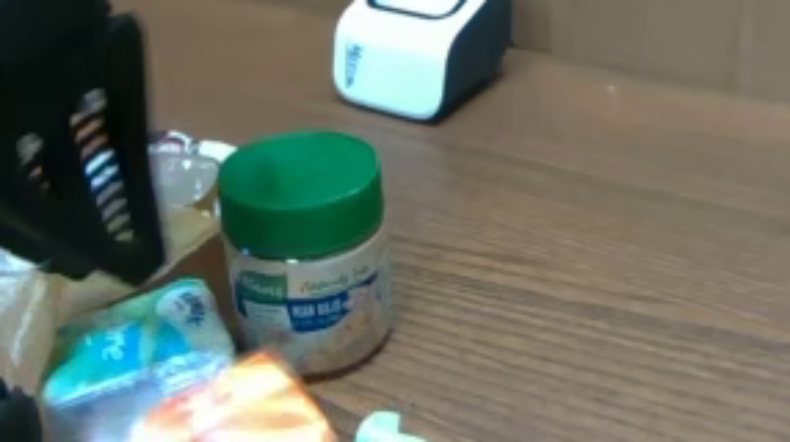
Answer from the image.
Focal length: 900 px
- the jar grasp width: 2.5 in
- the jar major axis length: 3.9 in
